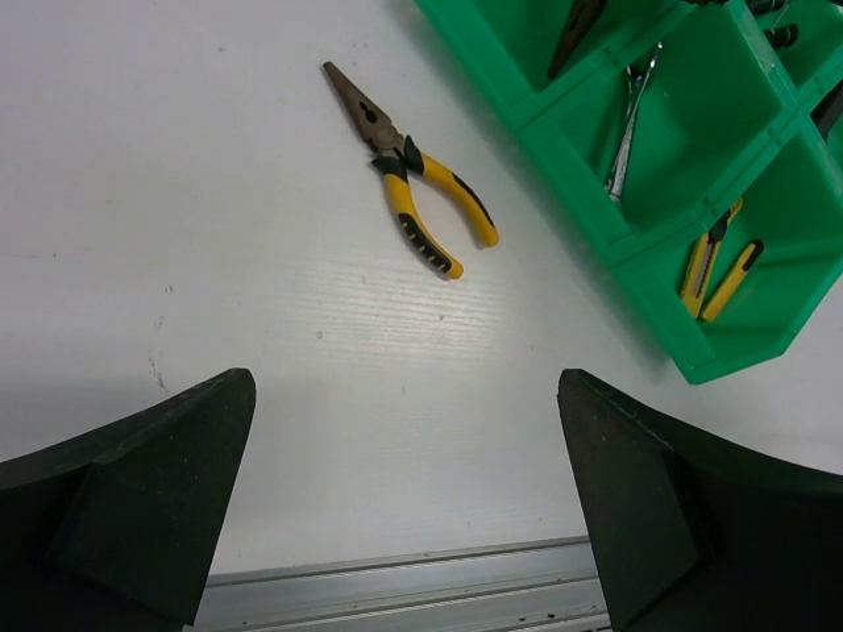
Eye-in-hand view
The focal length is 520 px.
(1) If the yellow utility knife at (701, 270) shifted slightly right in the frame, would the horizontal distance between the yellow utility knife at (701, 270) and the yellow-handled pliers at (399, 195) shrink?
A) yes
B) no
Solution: B
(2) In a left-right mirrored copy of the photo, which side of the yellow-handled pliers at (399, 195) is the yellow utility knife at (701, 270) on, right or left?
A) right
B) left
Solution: B
